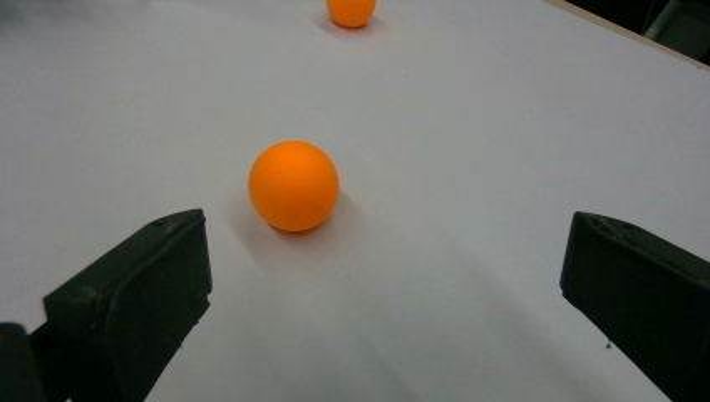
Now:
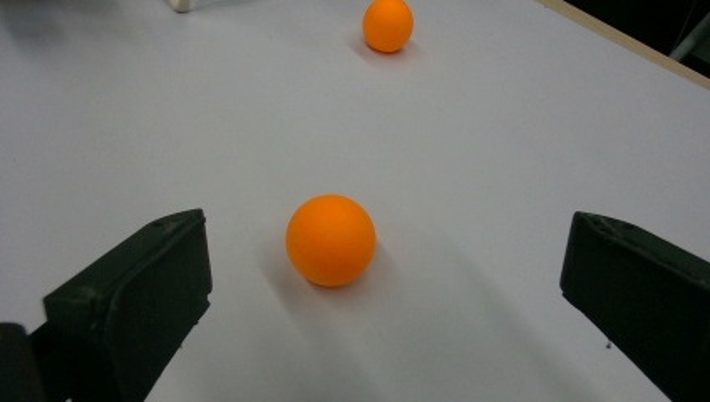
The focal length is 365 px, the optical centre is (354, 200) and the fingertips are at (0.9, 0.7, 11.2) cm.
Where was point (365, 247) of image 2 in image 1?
[330, 190]
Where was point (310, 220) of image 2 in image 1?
[274, 165]
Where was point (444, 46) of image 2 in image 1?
[409, 20]
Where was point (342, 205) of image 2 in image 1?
[305, 150]
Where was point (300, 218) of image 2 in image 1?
[264, 163]
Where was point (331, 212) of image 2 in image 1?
[294, 156]
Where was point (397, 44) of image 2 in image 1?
[362, 17]
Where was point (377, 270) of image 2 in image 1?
[344, 215]
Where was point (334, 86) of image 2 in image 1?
[299, 58]
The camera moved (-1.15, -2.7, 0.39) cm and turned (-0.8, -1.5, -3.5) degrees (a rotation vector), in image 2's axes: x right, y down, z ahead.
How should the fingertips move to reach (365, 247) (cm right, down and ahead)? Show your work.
Same point in image 1: (330, 190)
Lens distortion: small
Without the rotation = (330, 190) rotated by (0.8, 1.5, 3.5) degrees = (340, 184)
Disparity in y = 184 − 247 = -63 px
Pixels from centre = 184 − 200 = -16 px
Depth = (focal length × move down − pixels from centre × move ahead) ÷ disparity = (365 × (-2.7) − (-16) × 0.39) ÷ (-63) = (-985.5 − (-6.24)) ÷ (-63) = -979.26 ÷ (-63) = 15.5 cm
Right of the camera = (x − centre x) × depth ÷ focal length = (365 − 354) × 15.5 ÷ 365 = 0.5 cm
Down from the camera = (y − centre y) × depth ÷ focal length = (247 − 200) × 15.5 ÷ 365 = 2.0 cm
Offset = (right, down, depth) − fingertips = (0.5, 2.0, 15.5) − (0.9, 0.7, 11.2) = (-0.4, 1.3, 4.3) cm
Would closing now pinch that exact spot? no
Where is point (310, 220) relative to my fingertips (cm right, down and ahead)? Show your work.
Same point in image 1: (274, 165)
Lens distortion: small
Without the rotation = (274, 165) rotated by (0.8, 1.5, 3.5) degrees = (286, 156)
Disparity in y = 156 − 220 = -64 px
Pixels from centre = 156 − 200 = -44 px
Depth = (focal length × move down − pixels from centre × move ahead) ÷ disparity = (365 × (-2.7) − (-44) × 0.39) ÷ (-64) = (-985.5 − (-17.16)) ÷ (-64) = -968.34 ÷ (-64) = 15.1 cm
Right of the camera = (x − centre x) × depth ÷ focal length = (310 − 354) × 15.1 ÷ 365 = -1.8 cm
Down from the camera = (y − centre y) × depth ÷ focal length = (220 − 200) × 15.1 ÷ 365 = 0.8 cm
Offset = (right, down, depth) − fingertips = (-1.8, 0.8, 15.1) − (0.9, 0.7, 11.2) = (-2.7, 0.1, 3.9) cm
Would closing now pinch that exact spot? no
